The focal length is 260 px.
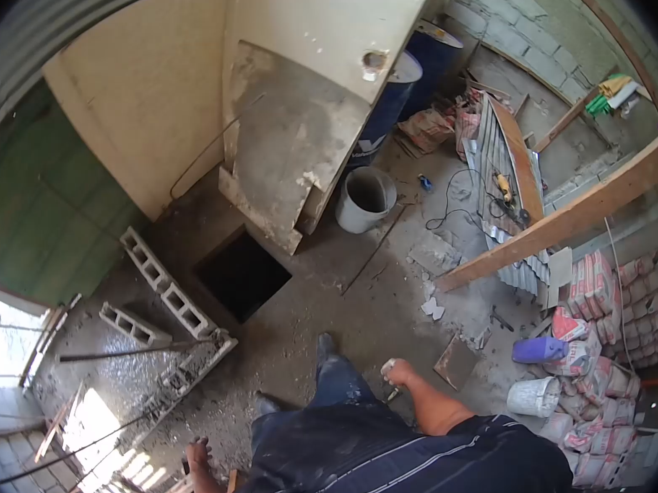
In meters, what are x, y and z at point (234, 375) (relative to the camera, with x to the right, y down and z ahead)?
(-0.485, 0.664, 1.150)

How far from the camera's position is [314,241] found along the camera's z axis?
4.907ft

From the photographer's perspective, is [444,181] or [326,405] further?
[444,181]

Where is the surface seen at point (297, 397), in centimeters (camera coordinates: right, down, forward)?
(-16.1, 79.1, 117.8)

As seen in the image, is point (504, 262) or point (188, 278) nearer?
point (504, 262)

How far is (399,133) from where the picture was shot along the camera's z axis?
203.5cm

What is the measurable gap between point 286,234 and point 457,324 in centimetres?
123.0

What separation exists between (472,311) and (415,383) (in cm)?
129.3

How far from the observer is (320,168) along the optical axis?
3.149ft

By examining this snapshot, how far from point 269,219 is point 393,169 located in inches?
40.74

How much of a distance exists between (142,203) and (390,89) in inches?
54.24

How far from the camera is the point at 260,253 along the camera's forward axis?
1.439 m

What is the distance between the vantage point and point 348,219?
140.9 centimetres

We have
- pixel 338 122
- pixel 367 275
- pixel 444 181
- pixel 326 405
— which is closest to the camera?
pixel 326 405

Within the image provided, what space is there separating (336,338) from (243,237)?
2.565ft

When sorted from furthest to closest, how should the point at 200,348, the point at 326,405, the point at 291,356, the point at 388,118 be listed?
the point at 291,356 → the point at 388,118 → the point at 200,348 → the point at 326,405

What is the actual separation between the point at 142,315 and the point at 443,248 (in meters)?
1.793

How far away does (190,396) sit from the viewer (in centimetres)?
101.5

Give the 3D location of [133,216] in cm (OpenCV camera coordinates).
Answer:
(-110.6, -18.4, 114.9)

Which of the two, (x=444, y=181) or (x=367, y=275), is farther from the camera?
(x=444, y=181)

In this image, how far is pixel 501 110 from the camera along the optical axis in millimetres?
1752

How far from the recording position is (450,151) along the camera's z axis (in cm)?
218.4

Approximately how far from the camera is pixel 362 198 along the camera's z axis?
1.261 meters
